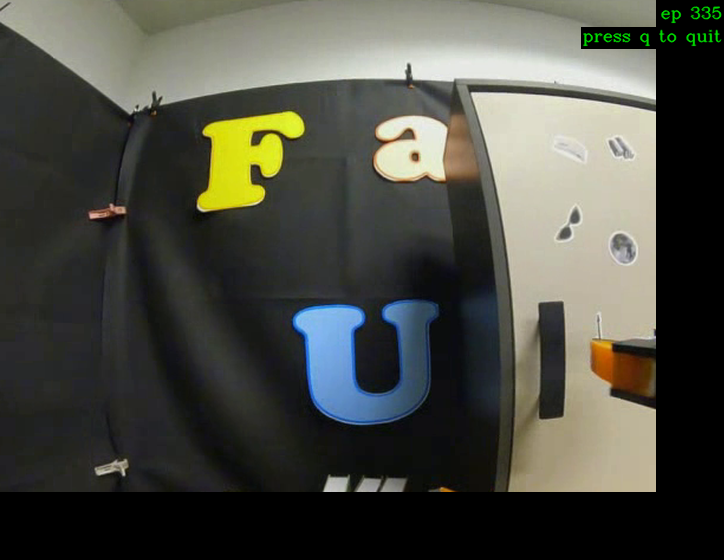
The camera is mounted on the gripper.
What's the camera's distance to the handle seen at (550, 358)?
34.5 cm.
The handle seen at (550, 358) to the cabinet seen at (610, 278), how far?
14.8 cm.
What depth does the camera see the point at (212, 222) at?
92.6 cm.
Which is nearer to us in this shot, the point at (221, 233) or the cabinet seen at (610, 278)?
The cabinet seen at (610, 278).
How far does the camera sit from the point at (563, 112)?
44.5 cm.
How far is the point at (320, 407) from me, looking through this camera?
79.5 cm.
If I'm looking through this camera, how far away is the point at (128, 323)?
80.9 cm.
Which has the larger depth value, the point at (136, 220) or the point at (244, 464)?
The point at (136, 220).
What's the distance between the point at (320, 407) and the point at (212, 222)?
57.7 cm.
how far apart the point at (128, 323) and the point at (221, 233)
34.1 cm.
